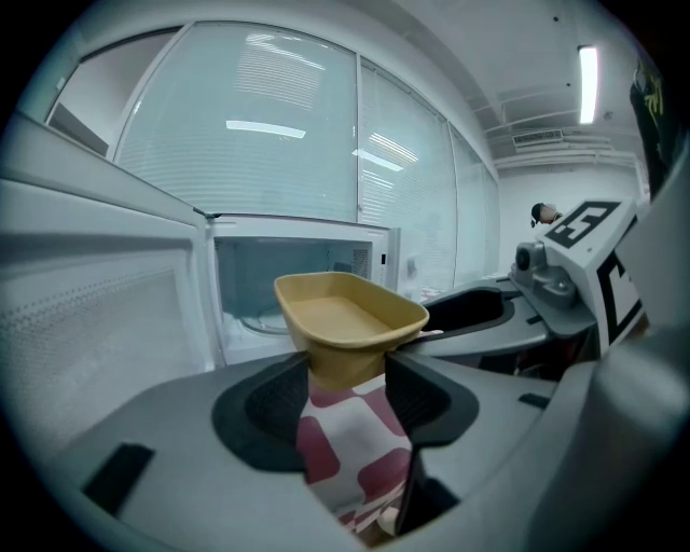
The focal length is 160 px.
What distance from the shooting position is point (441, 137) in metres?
1.058

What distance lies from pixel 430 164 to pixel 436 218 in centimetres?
41.5

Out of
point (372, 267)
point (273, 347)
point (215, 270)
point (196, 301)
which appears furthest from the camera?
point (372, 267)

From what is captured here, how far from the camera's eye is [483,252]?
1770 mm

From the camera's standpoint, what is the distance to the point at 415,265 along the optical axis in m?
0.331

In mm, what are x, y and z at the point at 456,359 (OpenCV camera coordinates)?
(62, 48, 76)

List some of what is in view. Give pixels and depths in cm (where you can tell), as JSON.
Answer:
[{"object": "container", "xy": [348, 318], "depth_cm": 15.6}, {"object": "glass turntable", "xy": [258, 320]}]

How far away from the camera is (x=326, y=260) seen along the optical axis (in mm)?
539

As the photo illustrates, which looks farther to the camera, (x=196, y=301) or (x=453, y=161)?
(x=453, y=161)

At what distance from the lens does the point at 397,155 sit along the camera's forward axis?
2.673ft

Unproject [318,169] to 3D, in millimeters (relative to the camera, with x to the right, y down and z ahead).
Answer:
(-119, -444, 606)

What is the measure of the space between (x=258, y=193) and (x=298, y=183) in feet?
0.520

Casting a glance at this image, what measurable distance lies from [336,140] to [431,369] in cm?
87.2

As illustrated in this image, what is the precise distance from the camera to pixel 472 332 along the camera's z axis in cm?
8.3

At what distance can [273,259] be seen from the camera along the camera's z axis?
18.87 inches

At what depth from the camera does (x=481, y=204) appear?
1624mm

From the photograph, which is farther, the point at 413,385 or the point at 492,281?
the point at 492,281

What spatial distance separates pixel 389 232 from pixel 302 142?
577 millimetres
